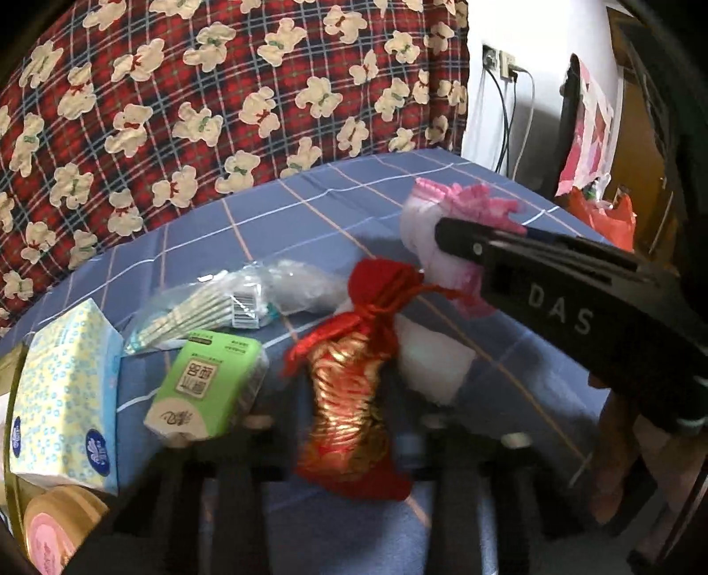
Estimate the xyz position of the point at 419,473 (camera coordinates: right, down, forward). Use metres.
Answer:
(0.022, 0.051, 0.067)

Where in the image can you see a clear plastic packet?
[239, 304]

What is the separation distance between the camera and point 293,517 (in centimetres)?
9.4

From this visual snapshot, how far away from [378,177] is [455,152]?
29.0cm

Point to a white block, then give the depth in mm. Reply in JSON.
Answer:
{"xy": [436, 362], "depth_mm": 119}

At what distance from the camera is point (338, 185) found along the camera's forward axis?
13.50 inches

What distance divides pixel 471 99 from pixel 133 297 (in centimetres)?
75.2

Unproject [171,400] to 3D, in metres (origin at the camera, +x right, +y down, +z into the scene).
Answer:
(-0.088, 0.049, 0.109)

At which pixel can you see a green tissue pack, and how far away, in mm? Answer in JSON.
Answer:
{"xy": [205, 389], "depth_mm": 113}

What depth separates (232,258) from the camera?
23.7cm

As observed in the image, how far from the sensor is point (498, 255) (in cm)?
6.8

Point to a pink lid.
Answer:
(53, 526)

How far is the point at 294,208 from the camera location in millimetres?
302

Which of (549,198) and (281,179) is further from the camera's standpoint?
(549,198)

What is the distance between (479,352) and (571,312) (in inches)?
4.65

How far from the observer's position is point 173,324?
0.490 feet

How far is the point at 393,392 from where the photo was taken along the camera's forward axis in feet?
0.303

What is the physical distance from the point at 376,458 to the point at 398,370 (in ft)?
0.120

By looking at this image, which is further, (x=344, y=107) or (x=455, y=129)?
(x=455, y=129)

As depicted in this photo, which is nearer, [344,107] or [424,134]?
[344,107]

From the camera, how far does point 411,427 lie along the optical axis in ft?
0.245
